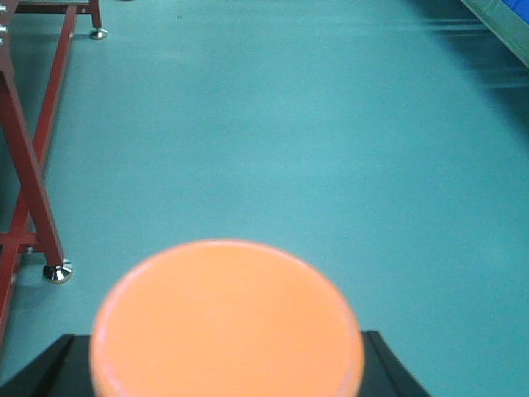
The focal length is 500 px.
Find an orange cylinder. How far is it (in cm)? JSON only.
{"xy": [226, 326], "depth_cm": 9.3}
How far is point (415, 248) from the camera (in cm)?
147.8
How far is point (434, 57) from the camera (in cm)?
227.1
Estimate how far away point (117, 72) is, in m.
2.153
